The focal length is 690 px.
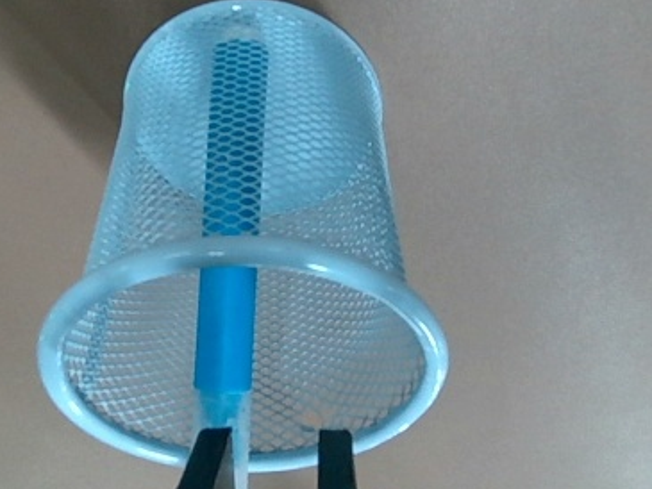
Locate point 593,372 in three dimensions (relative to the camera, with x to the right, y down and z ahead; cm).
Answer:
(12.7, 6.0, 33.0)

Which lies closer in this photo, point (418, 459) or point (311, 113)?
point (311, 113)

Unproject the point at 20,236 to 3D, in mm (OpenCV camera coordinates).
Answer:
(-112, -3, 251)

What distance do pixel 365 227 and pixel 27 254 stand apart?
0.557ft

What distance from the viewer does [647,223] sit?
10.13 inches

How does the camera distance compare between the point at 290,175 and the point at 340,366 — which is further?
the point at 340,366

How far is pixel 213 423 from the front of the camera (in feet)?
0.565

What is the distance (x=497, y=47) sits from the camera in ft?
0.656

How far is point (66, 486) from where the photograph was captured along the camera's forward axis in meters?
0.400

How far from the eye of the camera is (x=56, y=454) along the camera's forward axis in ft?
1.224

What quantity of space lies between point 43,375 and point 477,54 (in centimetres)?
14.5

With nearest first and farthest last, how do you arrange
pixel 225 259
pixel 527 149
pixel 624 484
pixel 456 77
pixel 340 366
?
pixel 225 259 < pixel 340 366 < pixel 456 77 < pixel 527 149 < pixel 624 484

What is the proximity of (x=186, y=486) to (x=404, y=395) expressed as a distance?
5.7cm

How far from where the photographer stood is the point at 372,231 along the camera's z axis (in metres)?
0.139

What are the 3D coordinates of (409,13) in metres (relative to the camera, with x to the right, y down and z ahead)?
(0.023, -0.065, 0.191)

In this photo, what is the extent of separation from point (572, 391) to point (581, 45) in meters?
0.197

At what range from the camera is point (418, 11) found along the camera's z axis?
7.51 inches

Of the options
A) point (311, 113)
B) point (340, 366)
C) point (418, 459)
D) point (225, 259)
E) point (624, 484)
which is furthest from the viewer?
point (624, 484)

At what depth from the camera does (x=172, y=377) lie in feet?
0.606

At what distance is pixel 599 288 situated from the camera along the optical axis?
0.931 feet

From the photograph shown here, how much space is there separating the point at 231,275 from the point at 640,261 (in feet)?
0.587

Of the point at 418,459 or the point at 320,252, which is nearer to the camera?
the point at 320,252

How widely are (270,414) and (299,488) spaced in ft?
0.806
